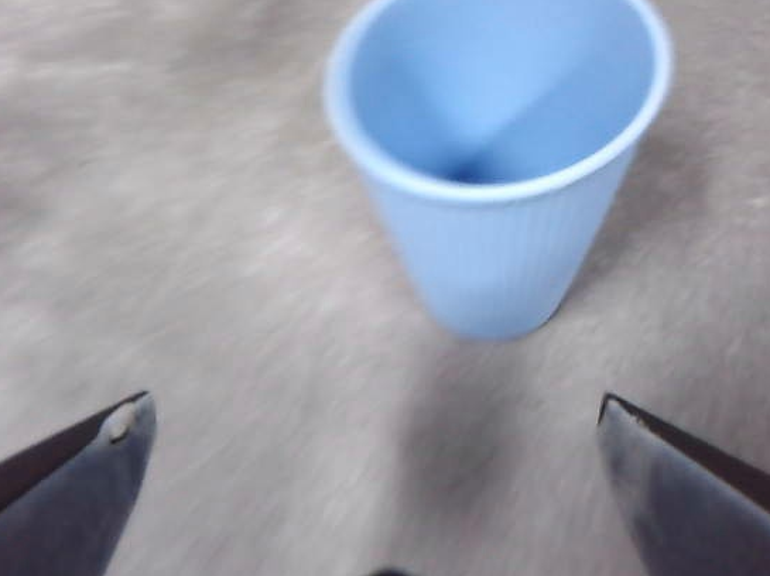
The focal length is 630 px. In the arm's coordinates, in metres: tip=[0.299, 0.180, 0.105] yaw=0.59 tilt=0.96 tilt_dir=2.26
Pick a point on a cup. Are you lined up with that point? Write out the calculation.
Cup: pixel (503, 146)
Where the gripper would land if lowered vertically: (414, 516)
Error right in the image ≈ 0.037 m
Error up in the image ≈ 0.109 m
Image right, in the arm's axes = (cos(yaw), sin(yaw)) = (cos(0.59), sin(0.59)) = (0.831, 0.556)
Image up, in the arm's axes = (-sin(yaw), cos(yaw)) = (-0.556, 0.831)
Move = error right × image right + error up × image up = 0.037 × (0.831, 0.556) + 0.109 × (-0.556, 0.831) = (-0.030, 0.111) m
New position = tip + move = (0.299, 0.180) + (-0.030, 0.111) = (0.269, 0.291) m
Length of the move = √((-0.030)² + 0.111²) = 0.115 m
Lined up (within 0.02 m)? 0.115 ≥ 0.02, so no
